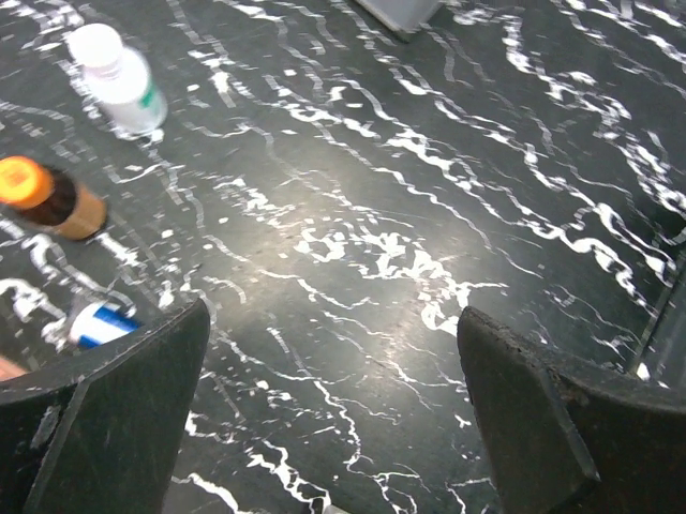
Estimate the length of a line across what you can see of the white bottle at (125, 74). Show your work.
Real size ≈ 4.4 cm
Endpoints: (91, 91), (146, 64)
Size in pixels = √((146 − 91)² + (91 − 64)²) = 61 px
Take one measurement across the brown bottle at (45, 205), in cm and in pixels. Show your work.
Real size ≈ 3.9 cm
Endpoints: (36, 224), (62, 172)
Size in pixels = √((62 − 36)² + (224 − 172)²) = 58 px
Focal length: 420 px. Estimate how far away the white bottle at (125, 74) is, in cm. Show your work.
Distance = focal length × real size / size in pixels = 420 × 4.4 / 61 = 30.3 cm
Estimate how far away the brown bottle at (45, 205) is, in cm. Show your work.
Distance = focal length × real size / size in pixels = 420 × 3.9 / 58 = 28.2 cm
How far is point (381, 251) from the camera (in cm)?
39.0
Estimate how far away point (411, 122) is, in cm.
41.1
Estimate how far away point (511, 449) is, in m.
0.102
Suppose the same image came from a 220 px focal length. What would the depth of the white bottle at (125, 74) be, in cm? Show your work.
Distance = focal length × real size / size in pixels = 220 × 4.4 / 61 = 15.9 cm
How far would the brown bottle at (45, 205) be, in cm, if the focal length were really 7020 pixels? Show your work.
Distance = focal length × real size / size in pixels = 7020 × 3.9 / 58 = 472.0 cm
